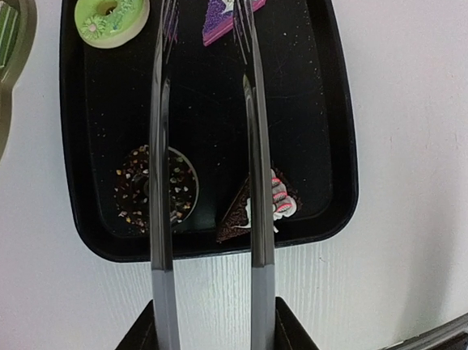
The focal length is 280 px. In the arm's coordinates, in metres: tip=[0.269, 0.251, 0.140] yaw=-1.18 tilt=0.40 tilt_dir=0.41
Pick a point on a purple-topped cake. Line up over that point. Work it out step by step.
Purple-topped cake: at (219, 13)
Going straight down, the gripper lands at: (217, 230)
Error right in the picture ≈ 0.003 m
Error up in the picture ≈ 0.168 m
Picture right, in the arm's axes = (cos(yaw), sin(yaw)) = (cos(-1.18), sin(-1.18)) = (0.381, -0.925)
Picture up, in the arm's axes = (-sin(yaw), cos(yaw)) = (0.925, 0.381)
Move = error right · picture right + error up · picture up = 0.003 · (0.381, -0.925) + 0.168 · (0.925, 0.381) = (0.157, 0.061) m
Goal = tip + move = (0.269, 0.251) + (0.157, 0.061) = (0.426, 0.312) m
Length of the move = √(0.157² + 0.061²) = 0.168 m
Lined up to begin with (within 0.02 m)? 0.168 ≥ 0.02, so no
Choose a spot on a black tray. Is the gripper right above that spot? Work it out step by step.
Black tray: at (104, 83)
Going straight down, the gripper lands at: (217, 230)
Error right in the picture ≈ -0.100 m
Error up in the picture ≈ 0.123 m
Picture right, in the arm's axes = (cos(yaw), sin(yaw)) = (cos(-1.18), sin(-1.18)) = (0.381, -0.925)
Picture up, in the arm's axes = (-sin(yaw), cos(yaw)) = (0.925, 0.381)
Move = error right · picture right + error up · picture up = -0.100 · (0.381, -0.925) + 0.123 · (0.925, 0.381) = (0.076, 0.139) m
Goal = tip + move = (0.269, 0.251) + (0.076, 0.139) = (0.345, 0.390) m
Length of the move = √(0.076² + 0.139²) = 0.158 m
Lined up (within 0.02 m)? 0.158 ≥ 0.02, so no
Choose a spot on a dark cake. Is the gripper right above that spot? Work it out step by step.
Dark cake: at (131, 188)
Going straight down, the gripper lands at: (217, 230)
Error right in the picture ≈ -0.064 m
Error up in the picture ≈ 0.033 m
Picture right, in the arm's axes = (cos(yaw), sin(yaw)) = (cos(-1.18), sin(-1.18)) = (0.381, -0.925)
Picture up, in the arm's axes = (-sin(yaw), cos(yaw)) = (0.925, 0.381)
Move = error right · picture right + error up · picture up = -0.064 · (0.381, -0.925) + 0.033 · (0.925, 0.381) = (0.006, 0.072) m
Goal = tip + move = (0.269, 0.251) + (0.006, 0.072) = (0.275, 0.323) m
Length of the move = √(0.006² + 0.072²) = 0.072 m
Lined up (within 0.02 m)? 0.072 ≥ 0.02, so no
